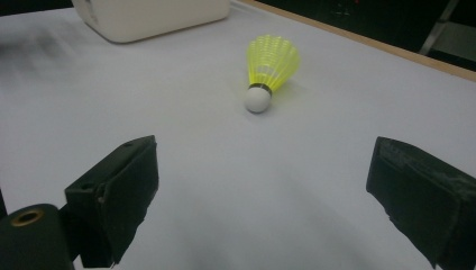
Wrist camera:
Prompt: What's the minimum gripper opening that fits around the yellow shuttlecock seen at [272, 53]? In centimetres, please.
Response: Maybe 4.8 cm.

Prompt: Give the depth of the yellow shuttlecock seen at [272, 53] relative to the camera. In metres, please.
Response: Its depth is about 0.265 m.

